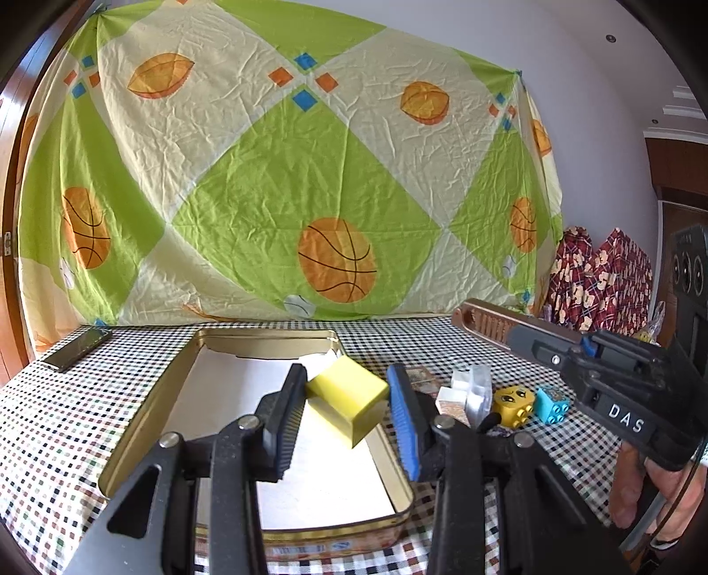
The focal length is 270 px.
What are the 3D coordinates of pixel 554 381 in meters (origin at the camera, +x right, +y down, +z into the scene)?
(0.337, 0.128, 0.327)

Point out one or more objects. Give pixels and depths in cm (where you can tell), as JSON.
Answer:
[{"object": "cyan brick", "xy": [551, 405], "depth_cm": 23.2}, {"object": "brown bar", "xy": [485, 321], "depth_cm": 16.8}, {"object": "yellow rectangular block", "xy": [350, 400], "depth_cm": 10.3}, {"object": "dark phone", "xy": [78, 350]}, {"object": "yellow face brick", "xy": [511, 405], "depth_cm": 23.6}, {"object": "open gold tin tray", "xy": [146, 412], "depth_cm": 17.0}]

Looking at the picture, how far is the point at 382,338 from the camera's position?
48.8cm

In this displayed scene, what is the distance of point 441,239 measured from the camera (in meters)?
0.556

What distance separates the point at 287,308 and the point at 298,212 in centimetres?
18.3

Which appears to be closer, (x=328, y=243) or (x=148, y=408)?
(x=148, y=408)

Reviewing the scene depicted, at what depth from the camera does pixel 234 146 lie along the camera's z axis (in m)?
0.378

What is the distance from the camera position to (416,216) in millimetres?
523

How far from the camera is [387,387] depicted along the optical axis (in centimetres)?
10.7

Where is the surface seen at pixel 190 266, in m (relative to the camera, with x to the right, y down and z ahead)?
(-0.282, -0.066, 0.432)

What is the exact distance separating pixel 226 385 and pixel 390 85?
62.1cm

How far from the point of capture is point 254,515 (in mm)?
46

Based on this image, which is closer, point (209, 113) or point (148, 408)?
point (148, 408)

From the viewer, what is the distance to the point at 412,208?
20.33 inches

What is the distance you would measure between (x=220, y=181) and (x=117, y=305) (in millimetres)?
305

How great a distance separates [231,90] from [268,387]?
19.67 inches

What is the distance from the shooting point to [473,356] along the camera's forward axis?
0.423 meters

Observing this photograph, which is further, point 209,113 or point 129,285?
point 129,285
